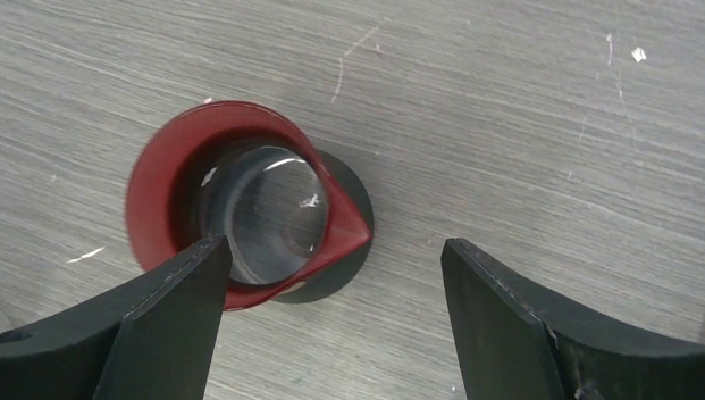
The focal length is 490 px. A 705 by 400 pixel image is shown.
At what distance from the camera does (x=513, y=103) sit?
0.950ft

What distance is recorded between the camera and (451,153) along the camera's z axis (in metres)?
0.290

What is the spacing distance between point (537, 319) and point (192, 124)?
0.135 m

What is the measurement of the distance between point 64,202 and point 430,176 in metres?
0.231

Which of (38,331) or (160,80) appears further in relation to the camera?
(160,80)

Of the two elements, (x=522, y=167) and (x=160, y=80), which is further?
(x=160, y=80)

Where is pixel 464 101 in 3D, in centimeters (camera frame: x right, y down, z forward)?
(6.7, -5.9, 29.2)

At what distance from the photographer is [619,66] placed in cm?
28.6

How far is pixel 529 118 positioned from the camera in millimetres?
288

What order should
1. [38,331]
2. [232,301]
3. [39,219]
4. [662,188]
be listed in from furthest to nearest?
[39,219] → [662,188] → [232,301] → [38,331]

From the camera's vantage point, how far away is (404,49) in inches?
11.76

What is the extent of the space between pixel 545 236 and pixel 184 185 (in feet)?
0.652

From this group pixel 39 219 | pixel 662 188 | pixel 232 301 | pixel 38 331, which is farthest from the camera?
pixel 39 219

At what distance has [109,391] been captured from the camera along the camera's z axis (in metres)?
0.075

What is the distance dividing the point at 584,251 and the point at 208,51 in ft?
0.841

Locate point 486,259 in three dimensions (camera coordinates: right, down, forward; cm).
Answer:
(3.3, 1.5, 12.2)

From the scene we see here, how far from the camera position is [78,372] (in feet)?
0.217

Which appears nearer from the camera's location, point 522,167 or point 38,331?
point 38,331

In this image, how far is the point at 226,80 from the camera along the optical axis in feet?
1.007

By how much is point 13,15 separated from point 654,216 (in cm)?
42.6

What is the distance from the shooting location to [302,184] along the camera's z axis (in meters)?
0.295

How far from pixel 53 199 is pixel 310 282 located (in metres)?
0.179

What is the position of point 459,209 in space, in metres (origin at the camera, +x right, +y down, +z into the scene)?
(0.062, 0.005, 0.286)
